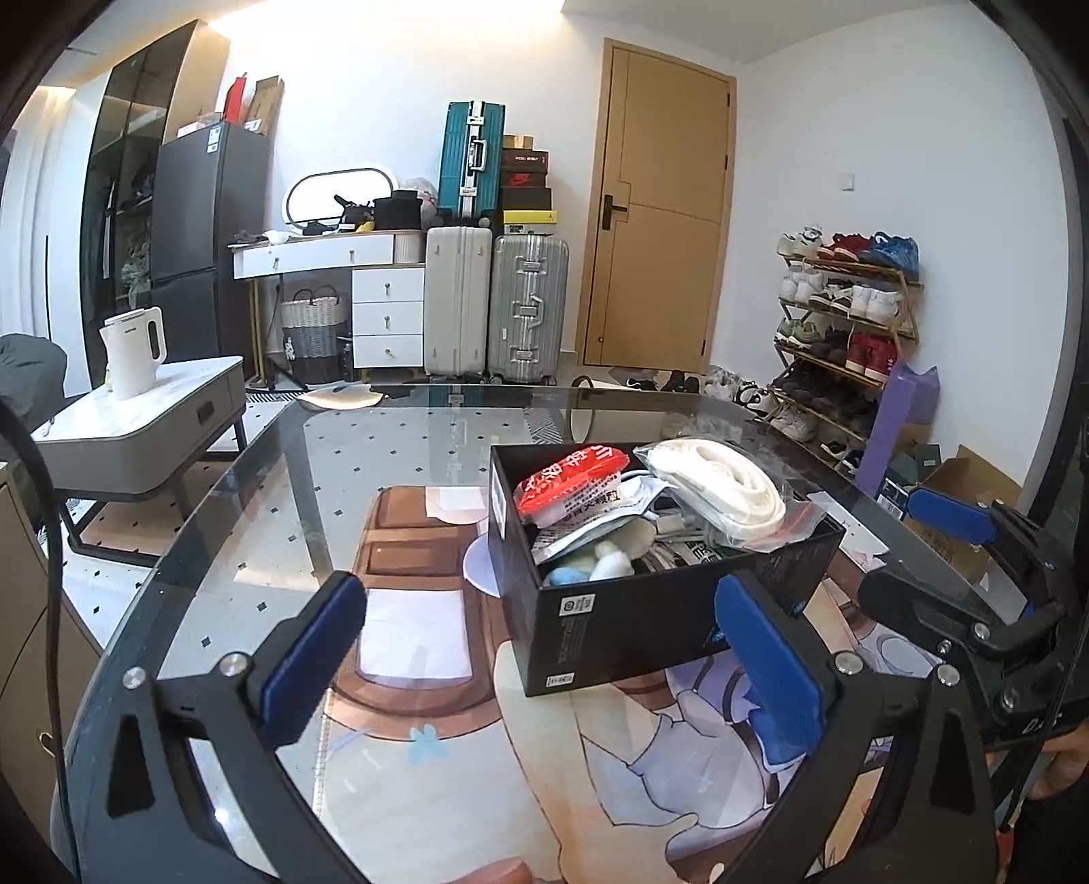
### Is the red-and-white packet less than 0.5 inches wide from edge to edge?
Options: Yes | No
No

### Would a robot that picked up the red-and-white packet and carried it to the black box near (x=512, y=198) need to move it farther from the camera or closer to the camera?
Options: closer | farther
farther

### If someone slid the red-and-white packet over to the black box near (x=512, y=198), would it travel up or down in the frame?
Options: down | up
up

